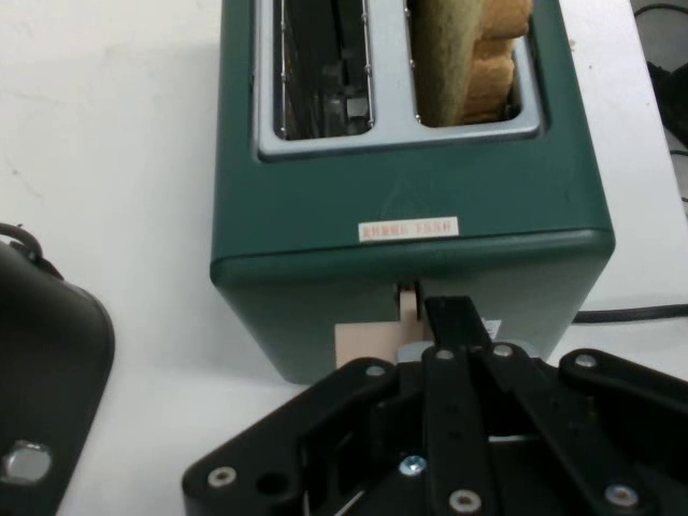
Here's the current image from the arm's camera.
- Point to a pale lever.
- (380, 337)
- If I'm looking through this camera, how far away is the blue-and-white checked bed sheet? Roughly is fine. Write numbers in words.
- Not found.
